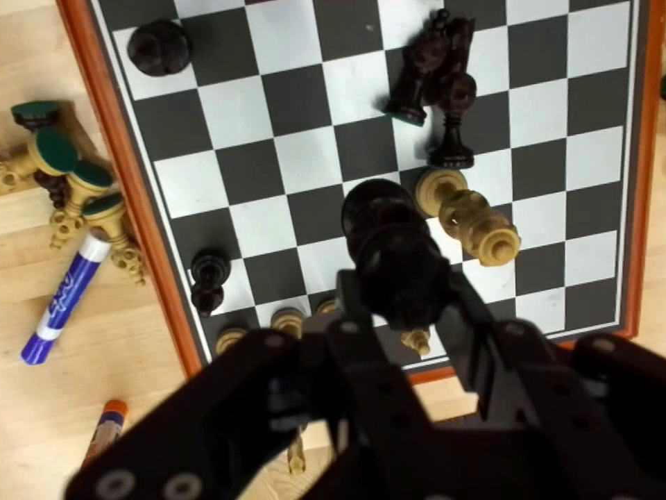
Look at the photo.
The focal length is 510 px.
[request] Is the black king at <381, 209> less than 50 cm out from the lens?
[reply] Yes
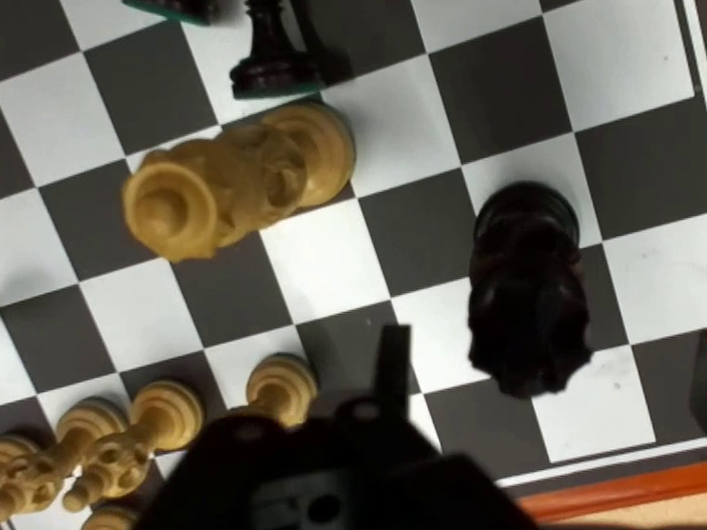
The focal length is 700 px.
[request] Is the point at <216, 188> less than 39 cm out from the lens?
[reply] Yes
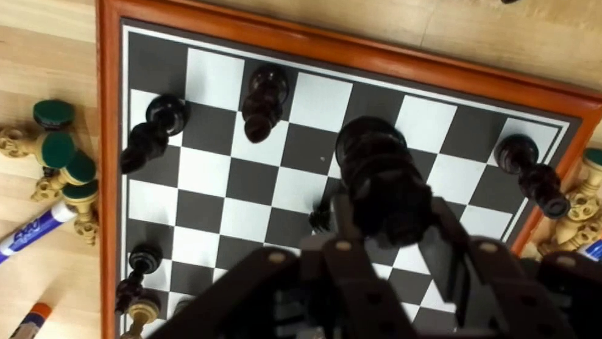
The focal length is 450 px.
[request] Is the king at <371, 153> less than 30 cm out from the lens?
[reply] Yes
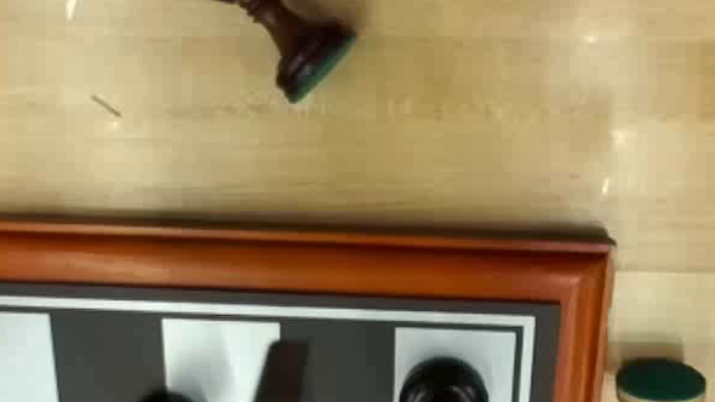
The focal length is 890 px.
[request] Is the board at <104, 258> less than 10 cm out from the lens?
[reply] No
